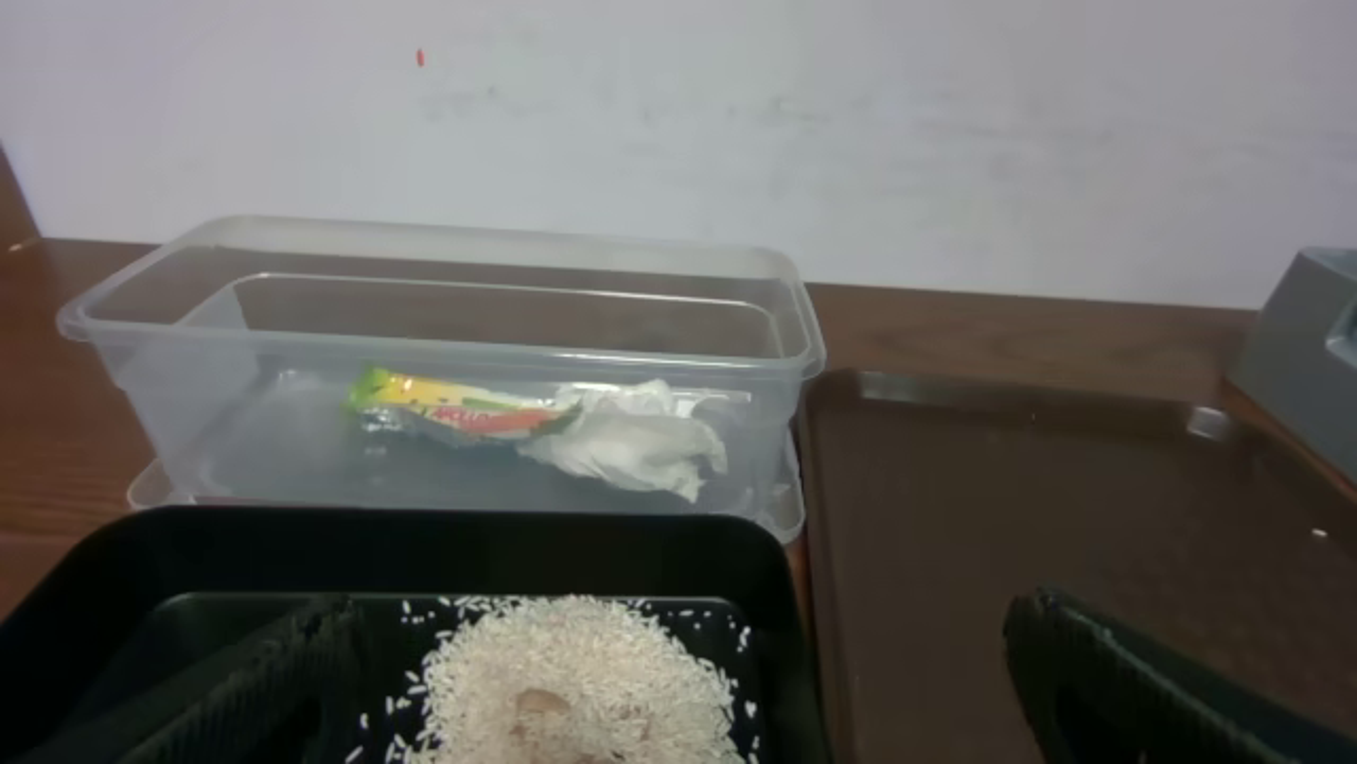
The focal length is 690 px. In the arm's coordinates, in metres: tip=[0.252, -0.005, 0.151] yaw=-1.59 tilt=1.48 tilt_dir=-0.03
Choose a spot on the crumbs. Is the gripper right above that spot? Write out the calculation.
Crumbs: at (573, 678)
Where the gripper would land: below the picture
Offset right in the picture: about -0.028 m
Offset up in the picture: about 0.103 m
Picture right, in the arm's axes = (cos(yaw), sin(yaw)) = (cos(-1.59), sin(-1.59)) = (-0.019, -1.000)
Picture up, in the arm's axes = (-sin(yaw), cos(yaw)) = (1.000, -0.019)
Move = offset right * picture right + offset up * picture up = -0.028 * (-0.019, -1.000) + 0.103 * (1.000, -0.019) = (0.104, 0.026) m
New position = tip + move = (0.252, -0.005) + (0.104, 0.026) = (0.356, 0.021) m
Distance to move = sqrt(0.104^2 + 0.026^2) = 0.107 m
Lined up (within 0.02 m)? 0.107 >= 0.02, so no
